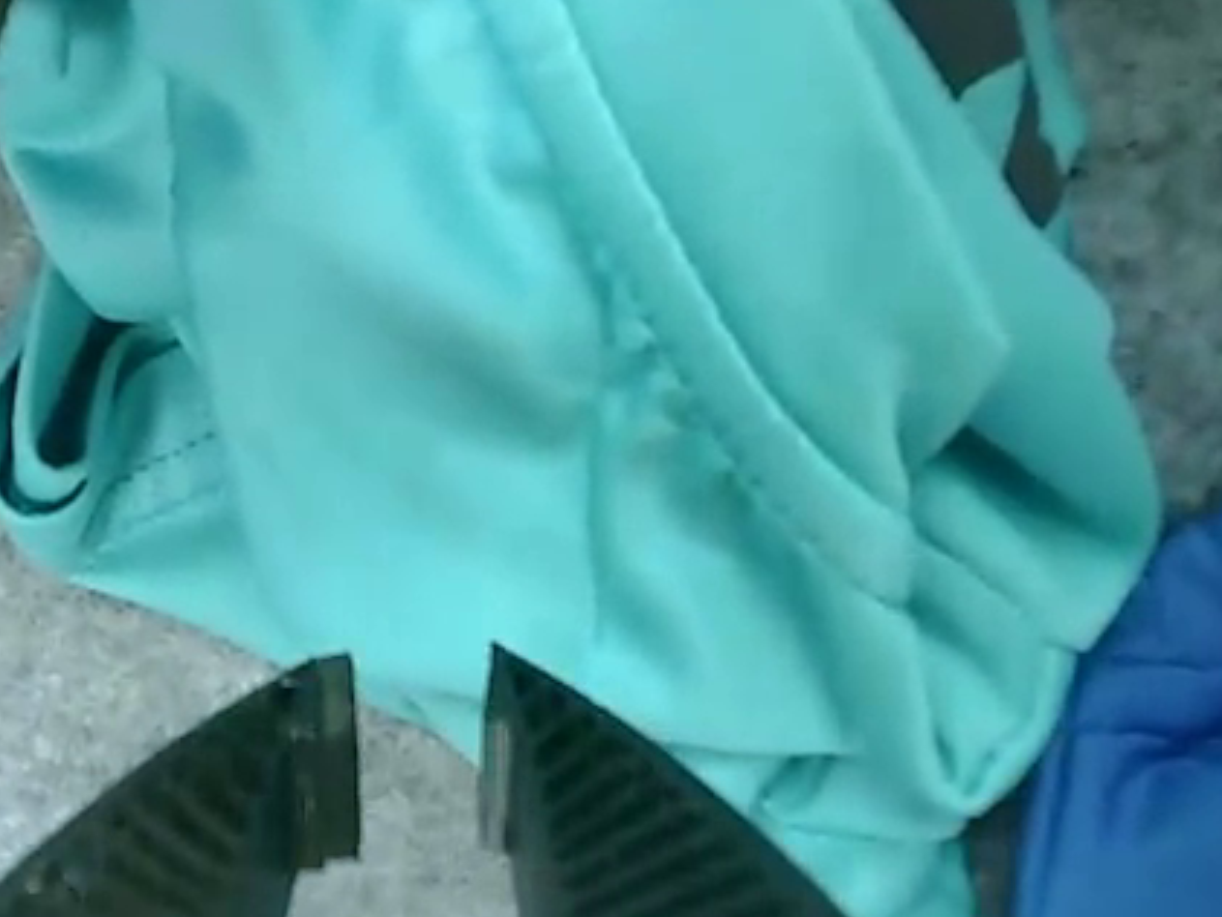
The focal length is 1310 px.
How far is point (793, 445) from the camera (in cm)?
11.4
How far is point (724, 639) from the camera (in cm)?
13.1
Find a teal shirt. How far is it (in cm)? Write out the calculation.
Location: (547, 277)
Endpoints: (30, 298), (1125, 396)
Size in pixels = sqrt((1125 - 30)**2 + (396 - 298)**2) = 1099 px
Real size ~ 11.0 cm
Distance = focal length * real size / size in pixels = 1310 * 11.0 / 1099 = 13.1 cm
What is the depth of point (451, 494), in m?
0.134
